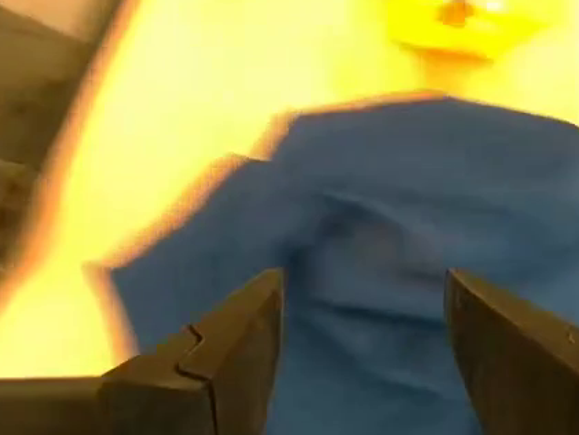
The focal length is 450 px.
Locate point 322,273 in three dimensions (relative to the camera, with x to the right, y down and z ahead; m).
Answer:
(0.018, 0.028, 0.228)

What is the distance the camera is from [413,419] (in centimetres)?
21.2

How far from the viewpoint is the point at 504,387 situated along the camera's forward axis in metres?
0.078

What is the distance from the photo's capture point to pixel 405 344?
0.715ft

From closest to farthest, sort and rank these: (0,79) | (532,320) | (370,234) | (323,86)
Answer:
(532,320)
(370,234)
(0,79)
(323,86)

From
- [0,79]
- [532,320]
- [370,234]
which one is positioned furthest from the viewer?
[0,79]

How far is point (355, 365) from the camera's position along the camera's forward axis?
0.220m

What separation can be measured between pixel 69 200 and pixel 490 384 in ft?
0.761

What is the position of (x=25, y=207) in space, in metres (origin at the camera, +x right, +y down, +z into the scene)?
(-0.136, -0.006, 0.242)

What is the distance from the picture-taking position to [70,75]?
0.270m

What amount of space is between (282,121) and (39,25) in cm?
15.5

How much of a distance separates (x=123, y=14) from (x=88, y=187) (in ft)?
0.391

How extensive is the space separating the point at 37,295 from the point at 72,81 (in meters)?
0.123

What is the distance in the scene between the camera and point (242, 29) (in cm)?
30.3

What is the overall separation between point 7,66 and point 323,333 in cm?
22.9

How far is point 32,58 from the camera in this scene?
26.7cm

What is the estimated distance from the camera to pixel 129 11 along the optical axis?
29.2 cm

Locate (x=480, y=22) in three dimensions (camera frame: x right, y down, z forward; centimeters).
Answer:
(13.4, -13.6, 29.7)

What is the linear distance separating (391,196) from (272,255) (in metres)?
0.069

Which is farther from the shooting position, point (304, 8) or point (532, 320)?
point (304, 8)

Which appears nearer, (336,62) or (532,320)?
(532,320)

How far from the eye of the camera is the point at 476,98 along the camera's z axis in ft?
1.052

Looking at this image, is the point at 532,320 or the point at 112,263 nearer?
the point at 532,320
